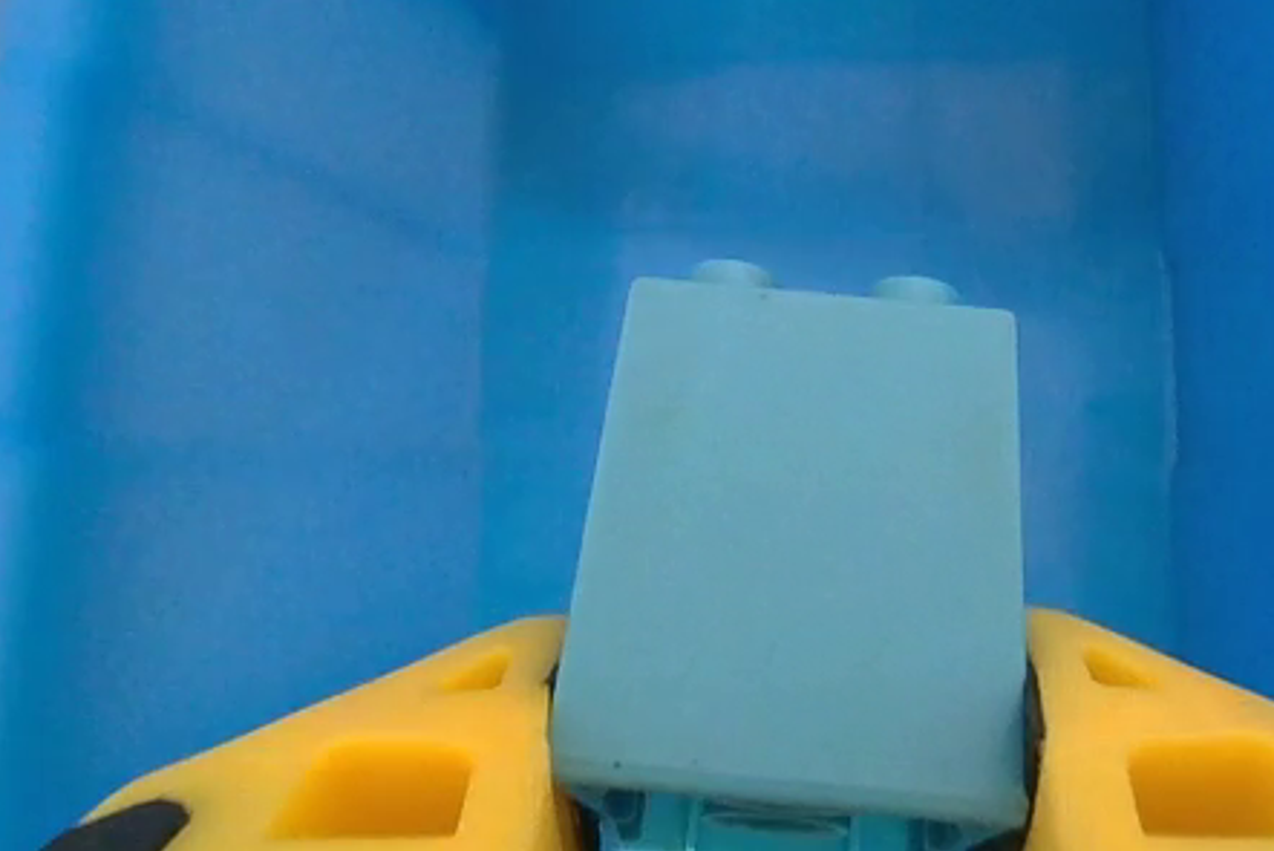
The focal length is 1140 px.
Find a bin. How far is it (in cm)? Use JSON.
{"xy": [214, 292], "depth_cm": 13.9}
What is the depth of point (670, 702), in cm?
7.5
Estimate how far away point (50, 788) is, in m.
0.108
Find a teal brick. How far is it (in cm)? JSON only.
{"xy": [796, 538], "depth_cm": 8.1}
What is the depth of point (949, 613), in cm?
7.8
